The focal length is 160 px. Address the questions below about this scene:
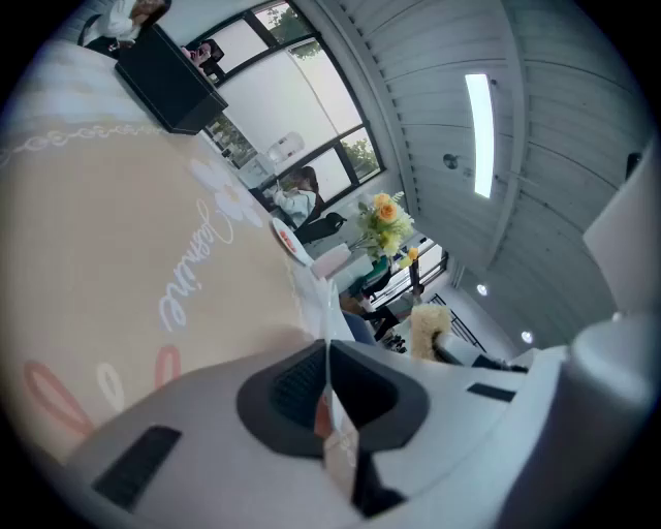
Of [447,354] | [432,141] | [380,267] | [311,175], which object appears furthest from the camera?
[380,267]

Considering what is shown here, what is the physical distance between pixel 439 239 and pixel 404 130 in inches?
86.79

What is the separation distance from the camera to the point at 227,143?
66.32 inches

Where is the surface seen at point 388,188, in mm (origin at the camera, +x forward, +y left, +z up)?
(2807, -1193, 1470)

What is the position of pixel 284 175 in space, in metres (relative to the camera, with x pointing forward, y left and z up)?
(2.235, 0.696, 1.389)

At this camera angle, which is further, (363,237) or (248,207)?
(363,237)

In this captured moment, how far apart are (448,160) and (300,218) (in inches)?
70.57

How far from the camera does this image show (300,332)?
0.19m

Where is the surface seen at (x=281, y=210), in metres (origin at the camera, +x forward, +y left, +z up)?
(1.203, 0.382, 0.427)

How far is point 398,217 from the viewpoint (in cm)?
32.8

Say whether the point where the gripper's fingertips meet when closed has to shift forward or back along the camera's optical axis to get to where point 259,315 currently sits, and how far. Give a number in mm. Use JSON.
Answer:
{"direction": "forward", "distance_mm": 37}

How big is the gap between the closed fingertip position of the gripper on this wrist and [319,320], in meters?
0.18

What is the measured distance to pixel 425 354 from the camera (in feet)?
0.47

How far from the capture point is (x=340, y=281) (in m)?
2.94

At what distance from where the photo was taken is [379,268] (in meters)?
3.16

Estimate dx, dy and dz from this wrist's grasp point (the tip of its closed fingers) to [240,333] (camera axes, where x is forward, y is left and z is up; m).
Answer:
(0.001, 0.080, -0.004)

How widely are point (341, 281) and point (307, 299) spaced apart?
269.4 cm

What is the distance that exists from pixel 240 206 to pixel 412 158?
10.481 feet

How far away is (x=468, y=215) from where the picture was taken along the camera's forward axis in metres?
1.94

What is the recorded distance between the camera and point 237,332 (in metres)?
0.11

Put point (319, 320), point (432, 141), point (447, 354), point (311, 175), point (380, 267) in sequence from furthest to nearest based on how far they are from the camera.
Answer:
point (380, 267)
point (432, 141)
point (311, 175)
point (319, 320)
point (447, 354)

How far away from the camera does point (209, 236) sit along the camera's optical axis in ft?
0.47

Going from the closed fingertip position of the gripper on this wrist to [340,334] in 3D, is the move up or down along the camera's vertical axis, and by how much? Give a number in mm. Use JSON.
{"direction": "down", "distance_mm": 107}

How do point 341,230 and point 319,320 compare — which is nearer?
point 319,320

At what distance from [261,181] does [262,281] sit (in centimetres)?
197.2

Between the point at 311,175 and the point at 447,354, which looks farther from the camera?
the point at 311,175
